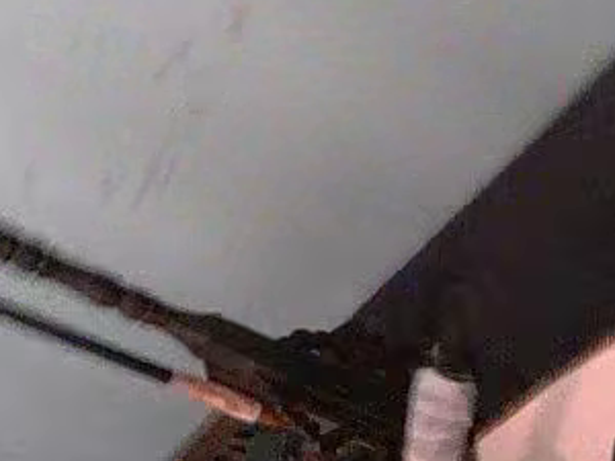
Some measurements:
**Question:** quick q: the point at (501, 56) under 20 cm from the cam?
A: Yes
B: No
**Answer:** B: No

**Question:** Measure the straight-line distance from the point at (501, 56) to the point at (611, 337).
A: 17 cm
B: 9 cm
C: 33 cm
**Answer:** A: 17 cm

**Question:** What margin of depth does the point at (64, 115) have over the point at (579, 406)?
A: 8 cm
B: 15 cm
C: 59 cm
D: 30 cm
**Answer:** B: 15 cm

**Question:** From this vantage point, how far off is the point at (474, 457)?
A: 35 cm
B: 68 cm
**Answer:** A: 35 cm

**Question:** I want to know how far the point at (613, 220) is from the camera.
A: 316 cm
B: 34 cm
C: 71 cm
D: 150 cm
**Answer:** B: 34 cm

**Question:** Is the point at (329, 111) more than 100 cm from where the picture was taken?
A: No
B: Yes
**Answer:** A: No

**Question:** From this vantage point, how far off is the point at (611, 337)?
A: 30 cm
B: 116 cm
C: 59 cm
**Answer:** A: 30 cm

